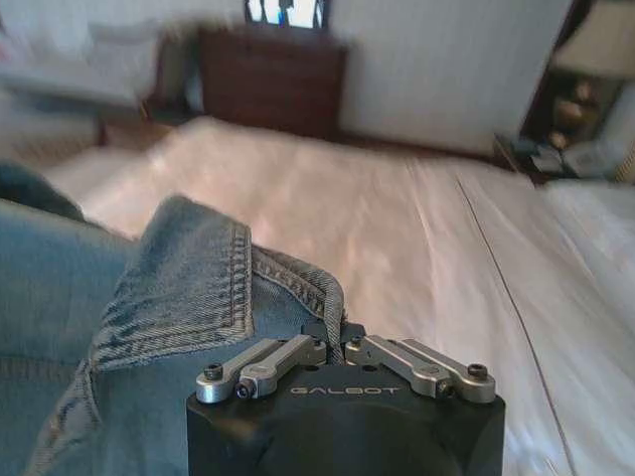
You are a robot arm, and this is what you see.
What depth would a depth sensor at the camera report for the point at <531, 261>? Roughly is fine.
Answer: 1.1 metres.
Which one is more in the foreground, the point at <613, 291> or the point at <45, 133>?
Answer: The point at <613, 291>.
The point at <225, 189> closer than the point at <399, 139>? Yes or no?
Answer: Yes.
